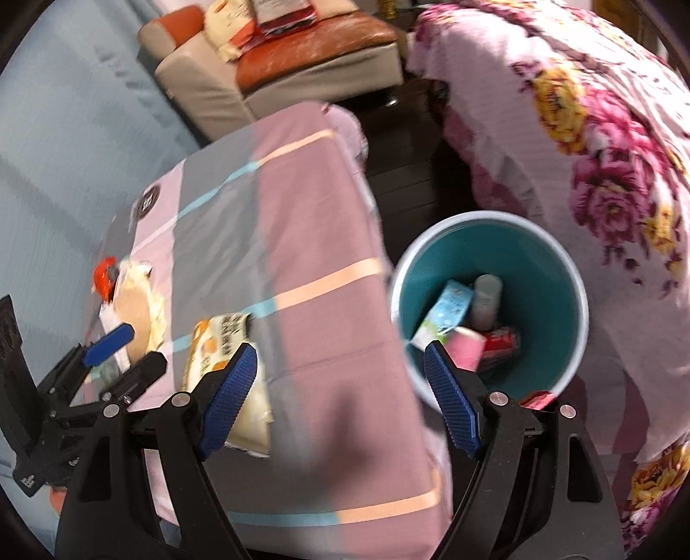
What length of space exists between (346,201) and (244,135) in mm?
255

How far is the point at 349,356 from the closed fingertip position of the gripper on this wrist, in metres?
0.085

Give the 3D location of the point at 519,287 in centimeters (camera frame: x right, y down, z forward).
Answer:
(26.5, 1.4, 33.1)

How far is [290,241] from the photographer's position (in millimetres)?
266

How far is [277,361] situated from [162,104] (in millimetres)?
1065

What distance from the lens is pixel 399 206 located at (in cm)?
85.7

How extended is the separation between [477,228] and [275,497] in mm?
363

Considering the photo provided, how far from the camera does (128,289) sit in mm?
283

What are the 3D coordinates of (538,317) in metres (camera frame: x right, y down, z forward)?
(0.281, 0.056, 0.297)

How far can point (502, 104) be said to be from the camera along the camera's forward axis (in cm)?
29.8

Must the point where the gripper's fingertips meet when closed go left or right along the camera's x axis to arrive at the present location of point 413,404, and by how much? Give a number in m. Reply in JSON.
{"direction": "right", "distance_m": 0.055}

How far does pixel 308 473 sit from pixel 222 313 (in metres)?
0.180

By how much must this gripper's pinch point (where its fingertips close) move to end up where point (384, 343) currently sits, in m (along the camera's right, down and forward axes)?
(0.033, 0.016, 0.077)

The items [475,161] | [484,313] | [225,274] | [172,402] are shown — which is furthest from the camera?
[475,161]

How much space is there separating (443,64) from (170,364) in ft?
2.321

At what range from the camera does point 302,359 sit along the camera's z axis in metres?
0.218

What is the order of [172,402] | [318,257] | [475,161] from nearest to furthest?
[172,402], [318,257], [475,161]

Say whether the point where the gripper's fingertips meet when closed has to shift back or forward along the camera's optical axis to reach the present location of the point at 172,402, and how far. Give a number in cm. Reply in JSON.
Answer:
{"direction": "back", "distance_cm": 6.3}

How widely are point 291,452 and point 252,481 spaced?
6.1 cm

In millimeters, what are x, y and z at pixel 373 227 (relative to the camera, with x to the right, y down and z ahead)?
(35, -55, 280)

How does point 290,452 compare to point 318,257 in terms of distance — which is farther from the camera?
point 318,257

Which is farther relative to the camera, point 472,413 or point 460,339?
point 460,339

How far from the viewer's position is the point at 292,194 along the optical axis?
290 mm

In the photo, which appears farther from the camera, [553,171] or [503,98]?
[503,98]

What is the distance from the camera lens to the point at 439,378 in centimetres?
9.4

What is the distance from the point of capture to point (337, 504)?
16.3 cm

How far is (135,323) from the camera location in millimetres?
264
